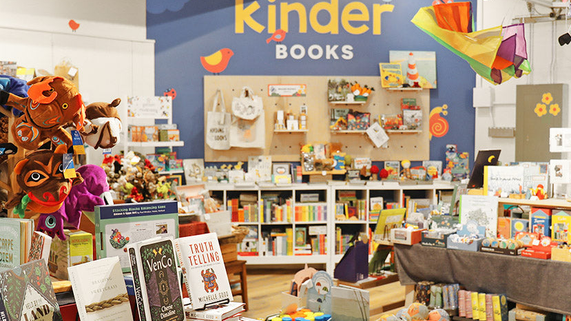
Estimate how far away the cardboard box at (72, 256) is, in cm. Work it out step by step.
Opposite edges: (67, 230), (67, 279)
Physical size ≈ 18.7 cm
Size in pixels = 279 − 230 = 49 px
Focal length ≈ 700 px
Depth = focal length × physical size ÷ size in pixels = 700 × 18.7 ÷ 49 = 267.1 cm
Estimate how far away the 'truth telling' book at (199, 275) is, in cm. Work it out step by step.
Opposite edges: (194, 235), (212, 304)
Physical size ≈ 25.6 cm
Size in pixels = √((212 − 194)² + (304 − 235)²) = 71 px
Depth = focal length × physical size ÷ size in pixels = 700 × 25.6 ÷ 71 = 252.4 cm
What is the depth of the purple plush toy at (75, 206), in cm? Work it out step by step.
Opposite edges: (103, 170), (49, 235)
Physical size ≈ 32.8 cm
Size in pixels = √((103 − 49)² + (235 − 170)²) = 85 px
Depth = focal length × physical size ÷ size in pixels = 700 × 32.8 ÷ 85 = 270.1 cm
